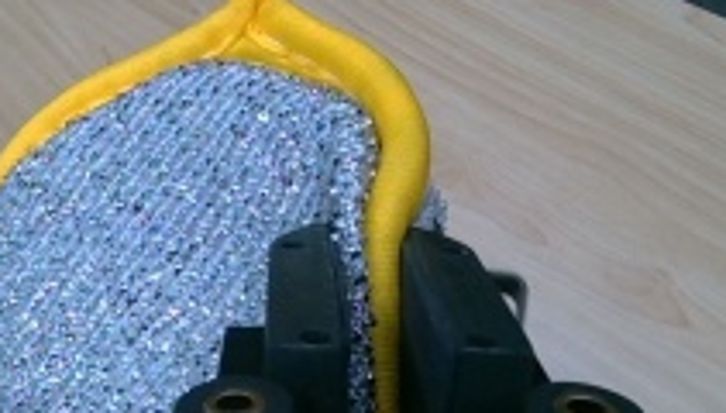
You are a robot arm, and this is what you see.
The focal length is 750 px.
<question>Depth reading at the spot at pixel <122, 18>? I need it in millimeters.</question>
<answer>The camera is 469 mm from the spot at pixel <122, 18>.</answer>
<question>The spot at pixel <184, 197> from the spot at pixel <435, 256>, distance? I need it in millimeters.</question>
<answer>About 41 mm.</answer>
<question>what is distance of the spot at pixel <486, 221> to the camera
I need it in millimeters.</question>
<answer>It's about 357 mm away.</answer>
